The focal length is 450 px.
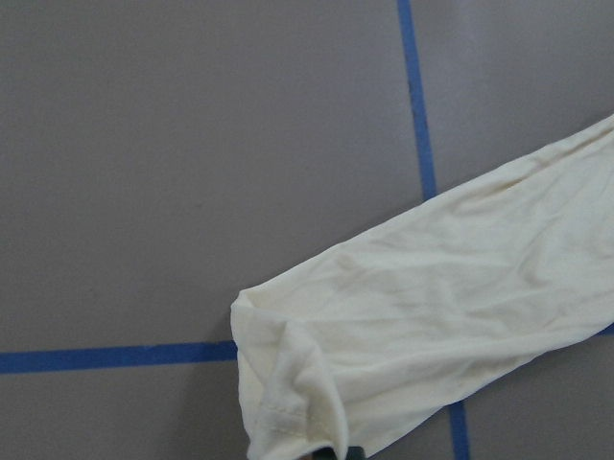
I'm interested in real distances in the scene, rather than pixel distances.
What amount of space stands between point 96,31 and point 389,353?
0.259 m

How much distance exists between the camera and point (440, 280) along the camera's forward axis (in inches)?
9.93

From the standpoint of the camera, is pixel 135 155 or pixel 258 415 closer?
pixel 258 415

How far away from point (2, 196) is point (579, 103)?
0.384 metres

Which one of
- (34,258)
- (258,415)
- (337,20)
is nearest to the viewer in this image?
(258,415)

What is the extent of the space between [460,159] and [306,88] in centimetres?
11.1

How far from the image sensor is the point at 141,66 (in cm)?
27.2

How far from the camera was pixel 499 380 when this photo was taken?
0.845 ft

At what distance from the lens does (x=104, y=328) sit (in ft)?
0.741

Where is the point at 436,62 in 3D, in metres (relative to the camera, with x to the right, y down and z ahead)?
(0.092, -0.120, 0.316)

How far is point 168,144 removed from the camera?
0.856 feet

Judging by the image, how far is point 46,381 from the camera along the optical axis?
213 mm

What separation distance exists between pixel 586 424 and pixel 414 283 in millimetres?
135

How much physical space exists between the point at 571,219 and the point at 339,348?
6.89 inches

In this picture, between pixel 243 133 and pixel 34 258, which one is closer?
pixel 34 258

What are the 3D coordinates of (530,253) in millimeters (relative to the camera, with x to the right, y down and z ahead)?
(135, 13, 271)

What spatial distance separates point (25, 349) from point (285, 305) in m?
0.129

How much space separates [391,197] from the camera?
0.913 ft

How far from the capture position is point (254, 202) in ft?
0.855

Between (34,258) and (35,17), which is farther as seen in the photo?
(35,17)

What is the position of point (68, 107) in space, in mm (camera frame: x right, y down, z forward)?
(-137, -72, 256)

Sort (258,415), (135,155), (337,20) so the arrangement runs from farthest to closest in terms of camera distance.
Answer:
1. (337,20)
2. (135,155)
3. (258,415)

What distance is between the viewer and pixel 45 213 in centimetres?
23.7
